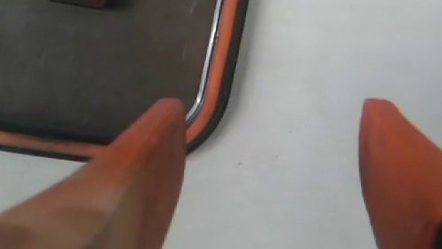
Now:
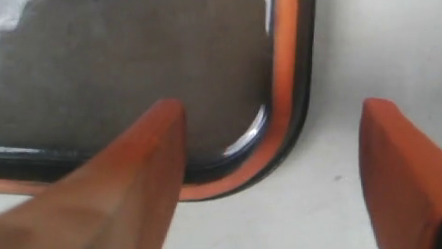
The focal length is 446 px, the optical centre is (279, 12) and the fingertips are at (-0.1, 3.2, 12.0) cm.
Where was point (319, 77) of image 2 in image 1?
[238, 82]
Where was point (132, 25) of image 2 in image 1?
[122, 35]
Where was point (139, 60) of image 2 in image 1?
[121, 59]
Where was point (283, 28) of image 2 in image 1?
[221, 43]
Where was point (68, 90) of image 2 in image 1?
[64, 75]
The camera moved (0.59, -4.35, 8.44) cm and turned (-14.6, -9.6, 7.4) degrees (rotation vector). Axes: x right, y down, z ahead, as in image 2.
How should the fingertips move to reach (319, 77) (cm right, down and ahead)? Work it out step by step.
Match in image 1: (238, 82)
Lens distortion: small
With the camera's turn undone = (238, 82) rotated by (14.6, 9.6, -7.4) degrees = (315, -33)
Disparity in y = -33 - 77 = -110 px
Pixels from centre = -33 - 12 = -45 px
Depth = (focal length * move down - pixels from centre * move ahead) / disparity = (446 * (-4.35) - (-45) * 8.44) / (-110) = (-1940.1 - (-379.8)) / (-110) = -1560.3 / (-110) = 14.2 cm
Right of the camera = (x - centre x) * depth / focal length = (319 - 279) * 14.2 / 446 = 1.3 cm
Down from the camera = (y - centre y) * depth / focal length = (77 - 12) * 14.2 / 446 = 2.1 cm
From the fingertips = (right, down, depth) - fingertips = (1.3, 2.1, 14.2) - (-0.1, 3.2, 12.0) = (1.4, -1.1, 2.2) cm
Between the fingers? no
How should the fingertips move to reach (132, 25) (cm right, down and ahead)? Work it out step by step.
Match in image 1: (122, 35)
Lens distortion: small
With the camera's turn undone = (122, 35) rotated by (14.6, 9.6, -7.4) degrees = (197, -63)
Disparity in y = -63 - 25 = -88 px
Pixels from centre = -63 - 12 = -75 px
Depth = (focal length * move down - pixels from centre * move ahead) / disparity = (446 * (-4.35) - (-75) * 8.44) / (-88) = (-1940.1 - (-633)) / (-88) = -1307.1 / (-88) = 14.9 cm
Right of the camera = (x - centre x) * depth / focal length = (132 - 279) * 14.9 / 446 = -4.9 cm
Down from the camera = (y - centre y) * depth / focal length = (25 - 12) * 14.9 / 446 = 0.4 cm
From the fingertips = (right, down, depth) - fingertips = (-4.9, 0.4, 14.9) - (-0.1, 3.2, 12.0) = (-4.8, -2.8, 2.9) cm
Between the fingers? no
